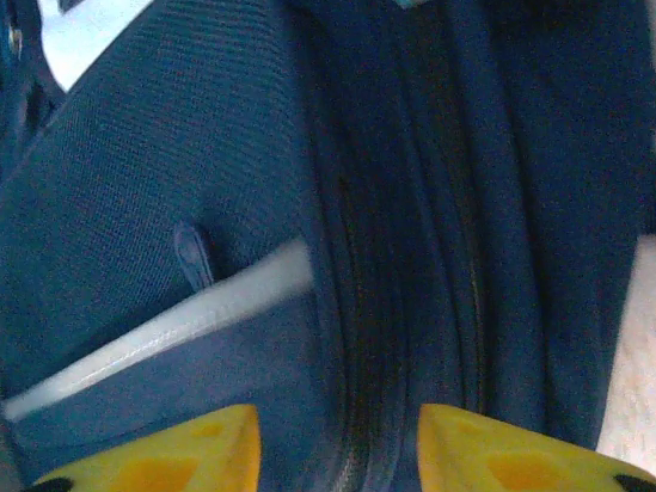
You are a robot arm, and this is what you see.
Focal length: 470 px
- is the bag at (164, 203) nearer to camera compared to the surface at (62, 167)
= yes
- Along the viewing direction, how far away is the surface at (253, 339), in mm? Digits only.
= 131
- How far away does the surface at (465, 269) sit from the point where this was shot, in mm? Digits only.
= 135
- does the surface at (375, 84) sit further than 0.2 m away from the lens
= no
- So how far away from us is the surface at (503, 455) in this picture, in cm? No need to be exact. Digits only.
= 7
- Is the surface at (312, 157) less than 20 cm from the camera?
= yes
